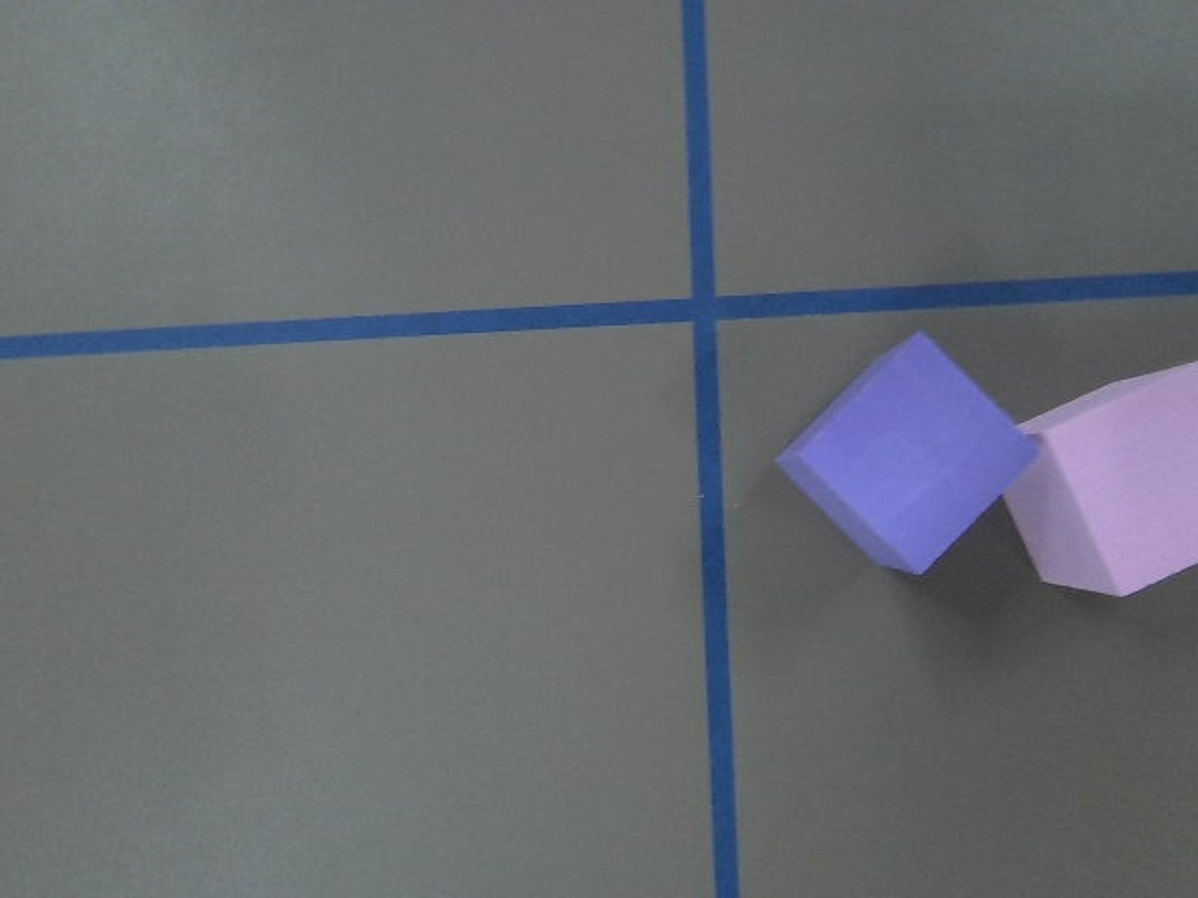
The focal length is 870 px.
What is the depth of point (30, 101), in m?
0.389
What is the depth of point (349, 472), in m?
0.377
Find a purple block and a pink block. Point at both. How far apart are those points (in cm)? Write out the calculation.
Purple block: pixel (912, 453), depth ≈ 30.5 cm
Pink block: pixel (1105, 506), depth ≈ 30.1 cm
Offset in the image plane ≈ 6.8 cm
Depth offset = 30.5 − 30.1 = 0.4 cm
Total distance = √(offset in the image plane² + depth offset²) = √(6.8² + 0.4²) = 6.8 cm
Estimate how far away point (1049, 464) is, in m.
0.310
